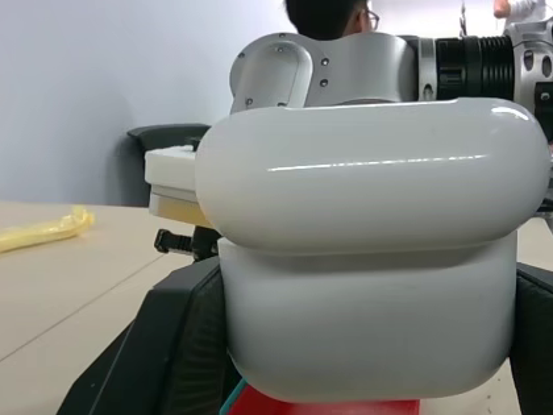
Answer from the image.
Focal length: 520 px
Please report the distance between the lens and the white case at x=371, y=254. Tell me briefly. The depth is 8.0 cm.
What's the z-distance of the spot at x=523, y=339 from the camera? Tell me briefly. Close to 8.1 cm.
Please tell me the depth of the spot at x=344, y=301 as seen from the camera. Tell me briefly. 8.1 cm from the camera.
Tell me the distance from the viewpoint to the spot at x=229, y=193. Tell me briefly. 7.7 cm from the camera.
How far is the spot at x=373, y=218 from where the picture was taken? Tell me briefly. That's 7.4 cm.
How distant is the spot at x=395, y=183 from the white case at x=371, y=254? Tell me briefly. Close to 1.3 cm.
